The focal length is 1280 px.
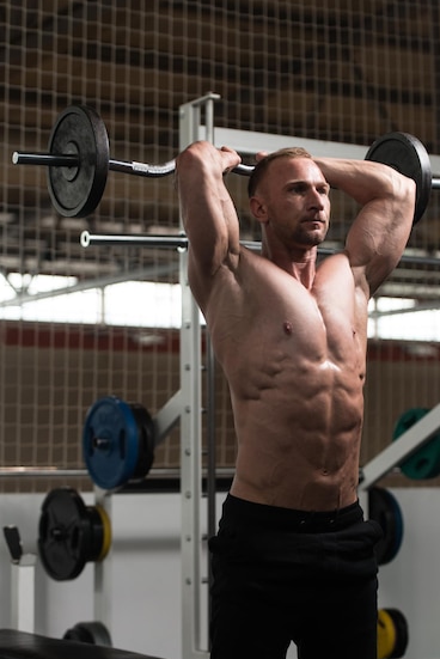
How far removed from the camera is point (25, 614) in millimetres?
3684

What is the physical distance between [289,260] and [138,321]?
14.8ft

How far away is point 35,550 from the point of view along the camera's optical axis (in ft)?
14.0

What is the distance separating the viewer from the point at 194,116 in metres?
3.70

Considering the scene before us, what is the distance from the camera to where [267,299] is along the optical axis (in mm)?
2097

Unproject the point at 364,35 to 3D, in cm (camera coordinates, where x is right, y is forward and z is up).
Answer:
(71, 629, 145)

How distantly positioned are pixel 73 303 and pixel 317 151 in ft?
10.6

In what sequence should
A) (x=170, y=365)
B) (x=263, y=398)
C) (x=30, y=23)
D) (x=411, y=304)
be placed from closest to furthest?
1. (x=263, y=398)
2. (x=30, y=23)
3. (x=170, y=365)
4. (x=411, y=304)

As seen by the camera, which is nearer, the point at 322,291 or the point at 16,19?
the point at 322,291

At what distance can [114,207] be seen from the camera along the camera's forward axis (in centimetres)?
755

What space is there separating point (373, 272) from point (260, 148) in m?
1.43

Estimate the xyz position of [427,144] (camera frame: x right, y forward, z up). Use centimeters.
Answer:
(120, 738, 107)

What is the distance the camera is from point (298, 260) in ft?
7.18

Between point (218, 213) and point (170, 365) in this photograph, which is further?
point (170, 365)

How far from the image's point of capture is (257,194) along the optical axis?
219 cm

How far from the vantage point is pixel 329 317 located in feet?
7.01

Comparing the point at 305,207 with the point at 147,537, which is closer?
the point at 305,207

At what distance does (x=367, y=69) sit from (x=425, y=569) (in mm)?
3124

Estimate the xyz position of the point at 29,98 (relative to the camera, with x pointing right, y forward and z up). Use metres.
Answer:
(-0.95, 6.39, 1.15)

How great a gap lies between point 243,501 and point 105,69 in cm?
482

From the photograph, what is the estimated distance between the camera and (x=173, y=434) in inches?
285

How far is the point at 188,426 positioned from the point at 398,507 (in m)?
1.21

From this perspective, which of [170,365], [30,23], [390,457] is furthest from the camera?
[170,365]
